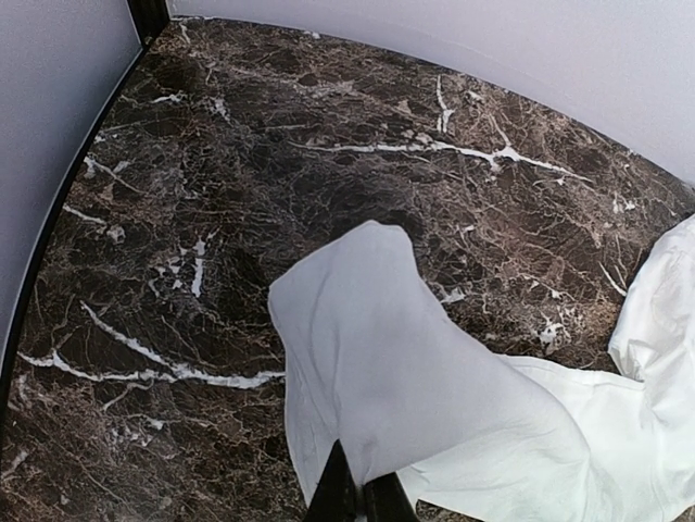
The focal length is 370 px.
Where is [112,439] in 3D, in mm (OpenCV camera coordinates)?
(-152, 119, 196)

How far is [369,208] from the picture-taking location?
26.7 centimetres

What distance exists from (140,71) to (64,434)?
31.0cm

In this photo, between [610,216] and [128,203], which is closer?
[128,203]

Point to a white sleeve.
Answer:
[380,359]

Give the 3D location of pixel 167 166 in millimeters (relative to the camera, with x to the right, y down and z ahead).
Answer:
(-131, -70, 257)

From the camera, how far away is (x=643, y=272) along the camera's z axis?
0.925 feet

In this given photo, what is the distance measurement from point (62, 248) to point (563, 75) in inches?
18.56

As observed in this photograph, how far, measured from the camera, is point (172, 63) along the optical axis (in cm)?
28.7

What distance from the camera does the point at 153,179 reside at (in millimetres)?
252

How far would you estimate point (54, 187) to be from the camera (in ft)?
0.890

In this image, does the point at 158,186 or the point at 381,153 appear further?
the point at 381,153

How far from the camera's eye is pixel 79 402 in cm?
19.9

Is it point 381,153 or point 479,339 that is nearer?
point 479,339

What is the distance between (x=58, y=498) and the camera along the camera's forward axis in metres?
0.173

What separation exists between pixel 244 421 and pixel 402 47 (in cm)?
35.1

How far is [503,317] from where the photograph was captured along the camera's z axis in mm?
256

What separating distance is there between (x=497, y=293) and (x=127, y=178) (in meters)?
0.294
